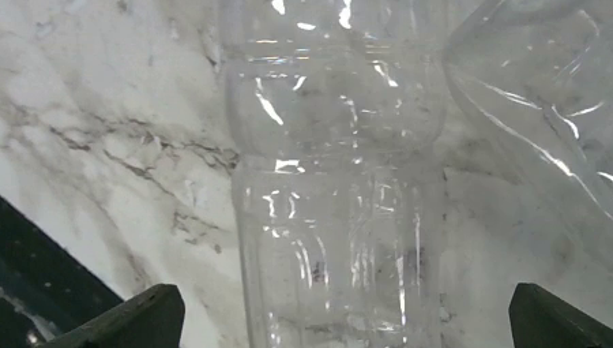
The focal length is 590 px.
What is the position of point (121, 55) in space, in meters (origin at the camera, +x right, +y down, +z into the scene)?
(-0.080, -0.051, 0.273)

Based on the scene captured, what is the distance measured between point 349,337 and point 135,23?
15.9 cm

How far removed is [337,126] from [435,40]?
0.048 m

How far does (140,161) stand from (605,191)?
0.725ft

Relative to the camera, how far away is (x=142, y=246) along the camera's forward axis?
30.1cm

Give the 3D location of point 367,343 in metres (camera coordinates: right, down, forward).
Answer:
(0.024, 0.068, 0.231)

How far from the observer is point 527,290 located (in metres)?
0.130

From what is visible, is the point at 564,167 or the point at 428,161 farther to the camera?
the point at 428,161

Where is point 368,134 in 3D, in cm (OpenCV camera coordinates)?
(2.2, -1.4, 20.9)

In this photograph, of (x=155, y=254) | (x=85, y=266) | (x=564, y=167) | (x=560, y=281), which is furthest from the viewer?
(x=85, y=266)

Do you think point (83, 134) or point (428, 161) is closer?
point (428, 161)

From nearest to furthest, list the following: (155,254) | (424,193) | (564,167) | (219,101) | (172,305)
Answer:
1. (564,167)
2. (172,305)
3. (424,193)
4. (219,101)
5. (155,254)

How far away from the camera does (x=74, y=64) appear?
11.57 inches

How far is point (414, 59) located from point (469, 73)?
0.069 meters

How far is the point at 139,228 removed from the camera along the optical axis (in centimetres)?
29.8

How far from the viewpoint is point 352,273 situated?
227 mm

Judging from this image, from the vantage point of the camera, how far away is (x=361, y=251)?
222 mm

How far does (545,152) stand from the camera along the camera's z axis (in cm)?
11.6

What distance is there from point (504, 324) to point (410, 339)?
0.039m

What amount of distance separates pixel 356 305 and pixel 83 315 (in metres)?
0.193

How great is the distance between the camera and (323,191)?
224mm

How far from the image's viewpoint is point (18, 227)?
14.40 inches

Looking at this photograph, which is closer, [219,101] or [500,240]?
[500,240]
